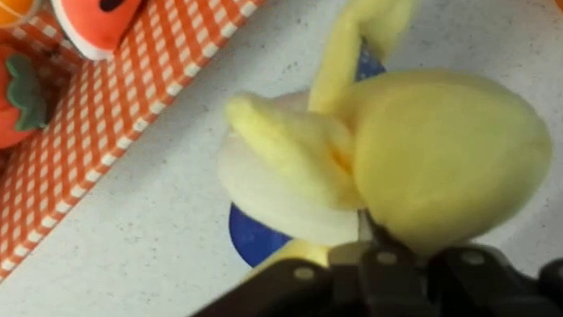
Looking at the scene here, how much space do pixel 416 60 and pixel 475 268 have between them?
237 mm

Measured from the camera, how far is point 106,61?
29.5cm

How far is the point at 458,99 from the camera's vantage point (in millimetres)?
153

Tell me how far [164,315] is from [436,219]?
1.072 ft

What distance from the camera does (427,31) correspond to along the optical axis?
0.34m

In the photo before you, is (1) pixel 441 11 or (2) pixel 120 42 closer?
(2) pixel 120 42

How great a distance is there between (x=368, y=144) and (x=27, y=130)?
0.21m

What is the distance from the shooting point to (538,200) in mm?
406

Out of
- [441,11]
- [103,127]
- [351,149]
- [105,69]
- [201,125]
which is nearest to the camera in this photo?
[351,149]

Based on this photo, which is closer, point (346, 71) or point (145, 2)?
point (346, 71)

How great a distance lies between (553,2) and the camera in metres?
0.33

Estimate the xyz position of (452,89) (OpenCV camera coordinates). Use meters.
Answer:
(0.045, -0.018, 0.156)

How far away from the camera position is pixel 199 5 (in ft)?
0.83

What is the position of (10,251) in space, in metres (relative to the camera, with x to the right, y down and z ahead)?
(-0.124, 0.043, 0.271)

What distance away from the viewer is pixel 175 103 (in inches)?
13.83

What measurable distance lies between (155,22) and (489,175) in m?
0.18

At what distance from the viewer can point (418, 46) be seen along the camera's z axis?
0.34 meters

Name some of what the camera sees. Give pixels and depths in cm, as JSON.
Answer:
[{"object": "banana", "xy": [446, 148], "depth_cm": 14.6}]
